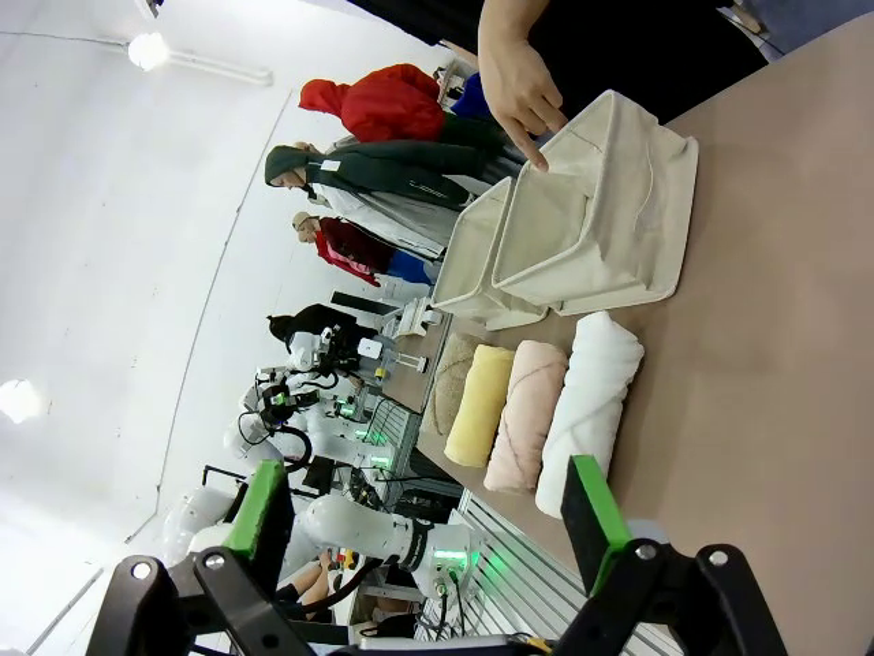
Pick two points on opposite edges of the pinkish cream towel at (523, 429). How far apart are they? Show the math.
True span ≈ 20.9 cm
Edge pixels: (508, 491), (545, 343)
Span in pixels = sqrt((545 - 508)^2 + (491 - 343)^2) = 153 px
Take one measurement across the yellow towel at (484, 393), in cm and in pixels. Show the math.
True span ≈ 20.9 cm
Edge pixels: (462, 465), (499, 348)
Span in pixels = sqrt((499 - 462)^2 + (465 - 348)^2) = 123 px
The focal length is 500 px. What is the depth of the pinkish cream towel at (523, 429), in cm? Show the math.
Depth = focal length * true span / span in pixels = 500 * 20.9 / 153 = 68.3 cm
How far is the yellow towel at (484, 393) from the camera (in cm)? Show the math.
Depth = focal length * true span / span in pixels = 500 * 20.9 / 123 = 85.0 cm
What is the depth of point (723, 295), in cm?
43.5
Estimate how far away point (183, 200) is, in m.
4.38
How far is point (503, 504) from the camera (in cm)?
73.7
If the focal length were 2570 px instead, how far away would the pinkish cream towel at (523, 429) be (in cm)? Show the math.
Depth = focal length * true span / span in pixels = 2570 * 20.9 / 153 = 351.1 cm
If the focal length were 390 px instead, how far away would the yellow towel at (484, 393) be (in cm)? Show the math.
Depth = focal length * true span / span in pixels = 390 * 20.9 / 123 = 66.3 cm
